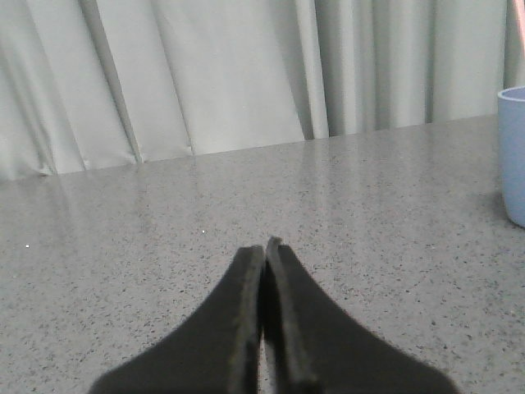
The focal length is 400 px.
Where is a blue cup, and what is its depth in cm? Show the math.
Pixel: (511, 98)
Edges: (511, 88), (511, 219)
Span in pixels = 219 - 88 = 131 px
Real span ≈ 10.8 cm
Depth = focal length · real span / span in pixels = 400 · 10.8 / 131 = 33.0 cm
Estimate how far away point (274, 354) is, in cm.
8.9
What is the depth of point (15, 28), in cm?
61.4
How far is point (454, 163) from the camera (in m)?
0.49
